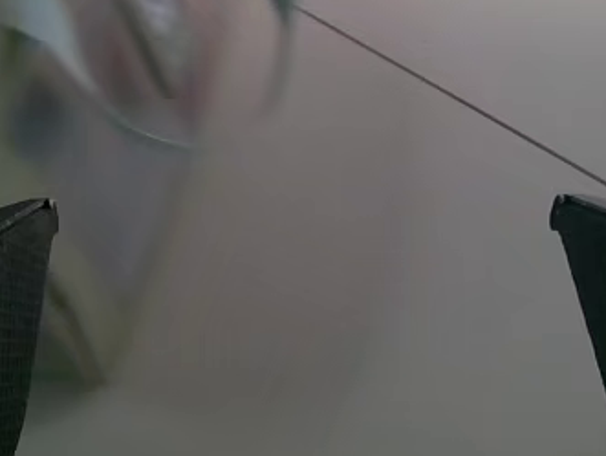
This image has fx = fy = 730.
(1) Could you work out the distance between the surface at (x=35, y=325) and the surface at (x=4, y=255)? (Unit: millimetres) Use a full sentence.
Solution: The distance from the surface at (x=35, y=325) to the surface at (x=4, y=255) is 18 mm.
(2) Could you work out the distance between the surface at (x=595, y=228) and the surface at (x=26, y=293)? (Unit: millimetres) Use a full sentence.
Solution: The vector from the surface at (x=595, y=228) to the surface at (x=26, y=293) has a length of 73 mm.
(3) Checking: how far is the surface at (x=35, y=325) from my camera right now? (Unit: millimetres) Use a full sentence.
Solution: In camera coordinates, the surface at (x=35, y=325) has a depth of 95 mm.
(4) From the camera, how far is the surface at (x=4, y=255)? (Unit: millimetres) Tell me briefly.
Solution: The scene depth at the surface at (x=4, y=255) is 80 mm.
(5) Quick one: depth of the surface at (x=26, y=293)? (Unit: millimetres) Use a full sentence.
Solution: The surface at (x=26, y=293) has a depth from the camera of 88 mm.
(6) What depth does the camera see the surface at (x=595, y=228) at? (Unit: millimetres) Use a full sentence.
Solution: The range from the camera to the surface at (x=595, y=228) is 96 mm.
